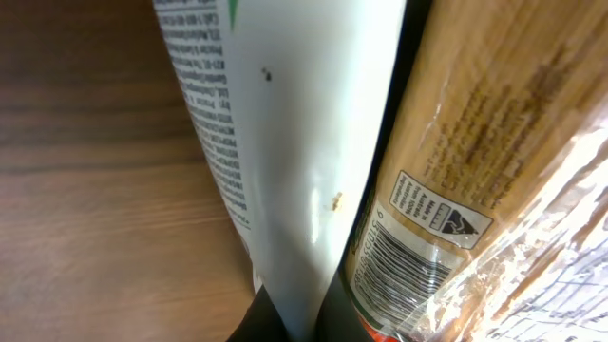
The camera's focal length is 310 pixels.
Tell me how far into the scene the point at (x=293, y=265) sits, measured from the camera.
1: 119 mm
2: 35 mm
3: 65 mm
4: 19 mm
3
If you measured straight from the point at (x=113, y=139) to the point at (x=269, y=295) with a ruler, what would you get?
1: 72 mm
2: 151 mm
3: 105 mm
1
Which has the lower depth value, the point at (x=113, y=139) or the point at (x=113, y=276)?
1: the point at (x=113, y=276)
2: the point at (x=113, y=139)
2
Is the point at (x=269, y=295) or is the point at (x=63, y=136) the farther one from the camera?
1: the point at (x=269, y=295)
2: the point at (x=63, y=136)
2
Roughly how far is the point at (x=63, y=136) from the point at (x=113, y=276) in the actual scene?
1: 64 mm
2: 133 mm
1
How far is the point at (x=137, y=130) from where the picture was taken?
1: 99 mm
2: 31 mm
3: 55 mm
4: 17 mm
1
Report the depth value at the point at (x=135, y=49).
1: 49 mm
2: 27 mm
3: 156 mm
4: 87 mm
4
